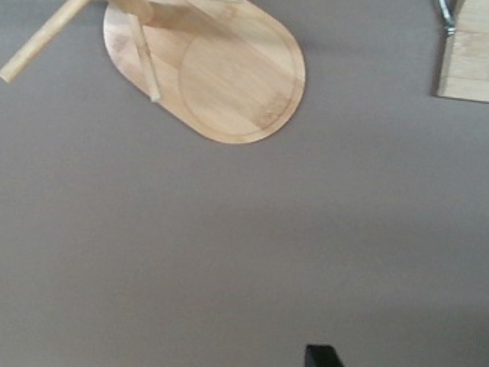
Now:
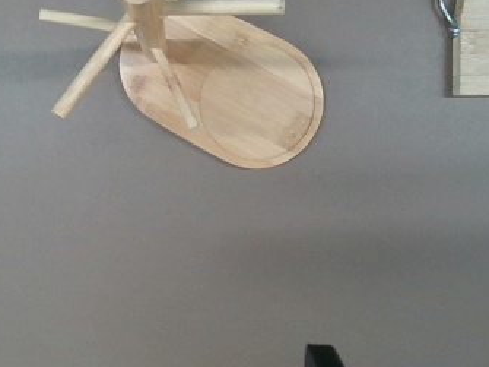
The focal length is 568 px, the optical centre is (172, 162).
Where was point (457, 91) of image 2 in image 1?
[442, 92]
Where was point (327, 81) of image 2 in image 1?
[312, 64]
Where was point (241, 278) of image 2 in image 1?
[200, 247]
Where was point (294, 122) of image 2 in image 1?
[271, 101]
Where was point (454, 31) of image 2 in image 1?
[449, 30]
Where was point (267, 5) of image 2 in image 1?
out of view
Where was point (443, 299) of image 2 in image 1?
[394, 294]
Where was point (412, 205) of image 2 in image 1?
[379, 199]
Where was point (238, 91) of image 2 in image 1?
[220, 63]
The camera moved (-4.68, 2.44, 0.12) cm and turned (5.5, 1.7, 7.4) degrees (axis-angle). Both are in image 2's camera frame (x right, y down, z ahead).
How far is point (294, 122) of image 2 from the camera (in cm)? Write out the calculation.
In image 1: (271, 101)
Lens distortion: small
Corrected for the turn = (271, 101) rotated by (-5.5, -1.7, -7.4) degrees = (248, 145)
Disparity in x = 248 - 294 = -46 px
Pixels from centre = 248 - 172 = 76 px
Depth = (focal length * move right - pixels from centre * move ahead) / disparity = (568 * (-4.68) - 76 * 0.12) / (-46) = (-2658.24 - 9.12) / (-46) = -2667.36 / (-46) = 58.0 cm
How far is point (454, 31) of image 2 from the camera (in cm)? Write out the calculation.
In image 1: (449, 30)
Lens distortion: small
Corrected for the turn = (449, 30) rotated by (-5.5, -1.7, -7.4) degrees = (408, 55)
Disparity in x = 408 - 454 = -46 px
Pixels from centre = 408 - 172 = 236 px
Depth = (focal length * move right - pixels from centre * move ahead) / disparity = (568 * (-4.68) - 236 * 0.12) / (-46) = (-2658.24 - 28.32) / (-46) = -2686.56 / (-46) = 58.4 cm
